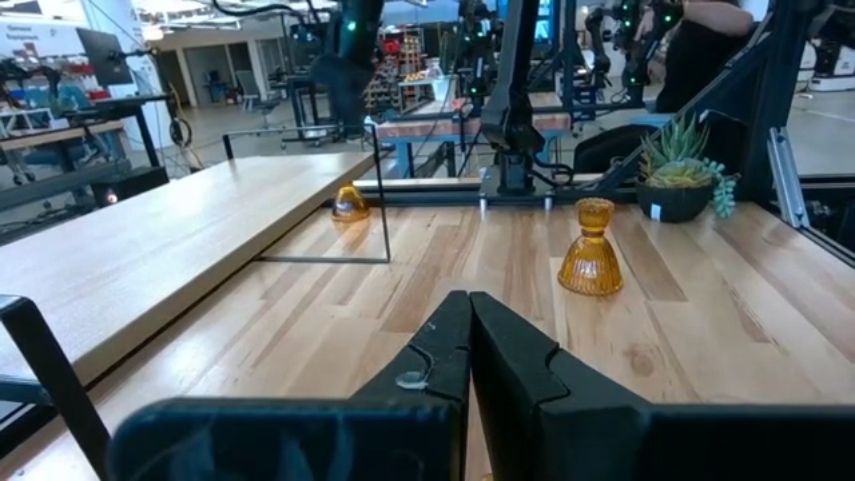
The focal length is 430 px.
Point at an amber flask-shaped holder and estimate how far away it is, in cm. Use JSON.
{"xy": [589, 274], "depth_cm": 46.0}
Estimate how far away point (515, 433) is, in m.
0.069
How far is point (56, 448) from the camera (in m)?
0.325
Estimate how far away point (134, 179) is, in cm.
261.1
